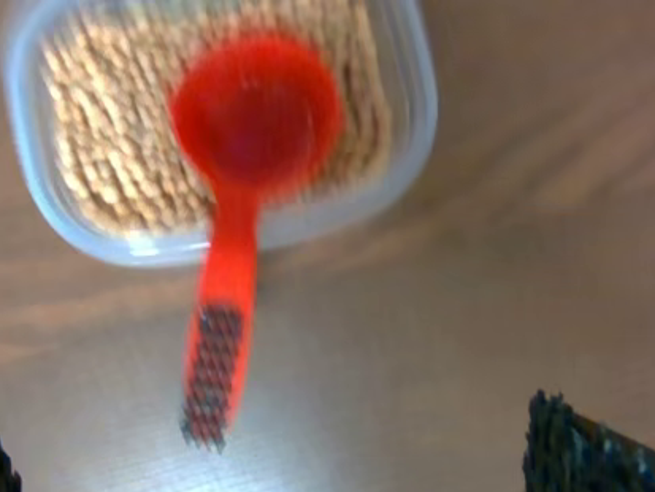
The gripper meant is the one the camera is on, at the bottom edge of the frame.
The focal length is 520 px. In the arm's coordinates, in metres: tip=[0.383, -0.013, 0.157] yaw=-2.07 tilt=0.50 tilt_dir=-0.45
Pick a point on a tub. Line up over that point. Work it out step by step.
Tub: pixel (416, 110)
Going straight down, the gripper lands at: (262, 374)
Gap right in the image: about 0.059 m
Gap up in the image: about 0.107 m
Image right, in the arm's axes = (cos(yaw), sin(yaw)) = (cos(-2.07), sin(-2.07)) = (-0.479, -0.878)
Image up, in the arm's axes = (-sin(yaw), cos(yaw)) = (0.878, -0.479)
Move = gap right * image right + gap up * image up = 0.059 * (-0.479, -0.878) + 0.107 * (0.878, -0.479) = (0.066, -0.103) m
Target = tip + move = (0.383, -0.013) + (0.066, -0.103) = (0.449, -0.116) m
Distance to move = sqrt(0.066^2 + (-0.103)^2) = 0.122 m
Lined up already (within 0.02 m)? 0.122 >= 0.02, so no
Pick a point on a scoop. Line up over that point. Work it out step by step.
Scoop: pixel (243, 175)
Going straight down, the gripper lands at: (262, 374)
Gap right in the image: about -0.007 m
Gap up in the image: about 0.085 m
Image right, in the arm's axes = (cos(yaw), sin(yaw)) = (cos(-2.07), sin(-2.07)) = (-0.479, -0.878)
Image up, in the arm's axes = (-sin(yaw), cos(yaw)) = (0.878, -0.479)
Move = gap right * image right + gap up * image up = -0.007 * (-0.479, -0.878) + 0.085 * (0.878, -0.479) = (0.078, -0.035) m
Target = tip + move = (0.383, -0.013) + (0.078, -0.035) = (0.461, -0.048) m
Distance to move = sqrt(0.078^2 + (-0.035)^2) = 0.085 m
Lined up already (within 0.02 m)? 0.085 >= 0.02, so no
